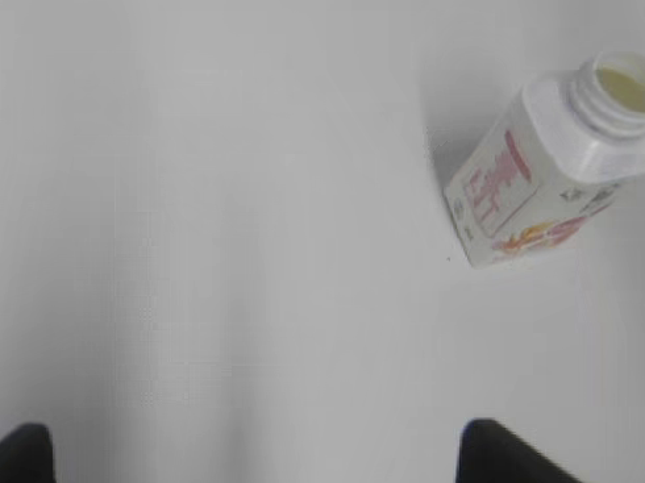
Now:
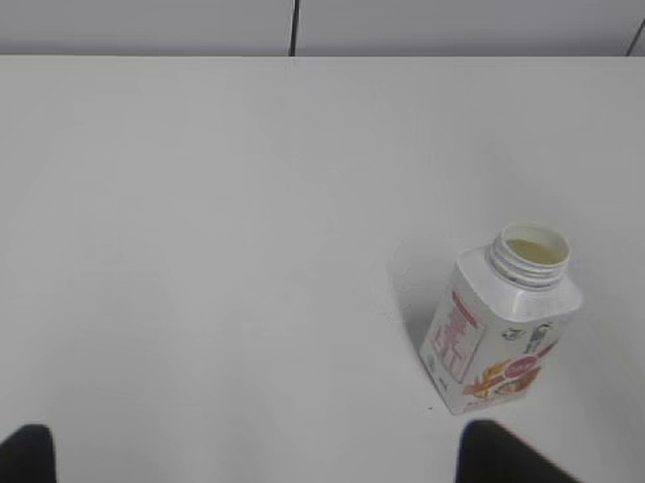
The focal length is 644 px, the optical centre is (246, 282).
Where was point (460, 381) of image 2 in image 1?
[491, 235]
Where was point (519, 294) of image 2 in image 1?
[594, 145]
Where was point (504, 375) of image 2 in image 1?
[546, 234]
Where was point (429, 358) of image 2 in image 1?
[457, 202]
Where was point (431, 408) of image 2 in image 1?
[451, 260]
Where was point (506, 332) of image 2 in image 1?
[567, 192]
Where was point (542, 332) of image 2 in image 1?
[609, 192]
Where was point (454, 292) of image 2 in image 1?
[509, 132]
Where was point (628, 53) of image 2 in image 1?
out of view
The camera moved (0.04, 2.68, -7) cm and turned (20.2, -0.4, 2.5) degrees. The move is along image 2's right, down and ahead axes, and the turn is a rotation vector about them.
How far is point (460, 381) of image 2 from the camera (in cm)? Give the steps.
Match in image 1: (491, 235)
Lens distortion: small
Corrected for the turn = (491, 235) rotated by (-20.2, 0.4, -2.5) degrees = (508, 456)
Disparity in y = 456 - 381 = 75 px
Pixels from centre = 456 - 282 = 174 px
Depth = (focal length × move down - pixels from centre × move ahead) / disparity = (644 × 2.68 - 174 × (-7)) / 75 = (1725.92 - (-1218)) / 75 = 2943.92 / 75 = 39.3 cm
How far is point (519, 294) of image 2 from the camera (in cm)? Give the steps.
Match in image 1: (594, 145)
Lens distortion: small
Corrected for the turn = (594, 145) rotated by (-20.2, 0.4, -2.5) degrees = (593, 360)
Disparity in x = 593 - 519 = 74 px
Pixels from centre = 593 - 246 = 347 px
Depth = (focal length × move right - pixels from centre × move ahead) / disparity = (644 × 0.04 - 347 × (-7)) / 74 = (25.76 - (-2429)) / 74 = 2454.76 / 74 = 33.2 cm
